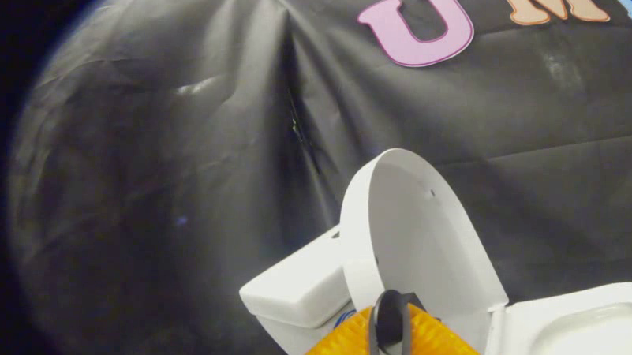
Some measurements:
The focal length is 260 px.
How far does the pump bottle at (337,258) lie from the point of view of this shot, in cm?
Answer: Not in the image
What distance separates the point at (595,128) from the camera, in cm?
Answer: 34.0
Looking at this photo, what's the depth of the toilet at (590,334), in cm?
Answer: 16.5
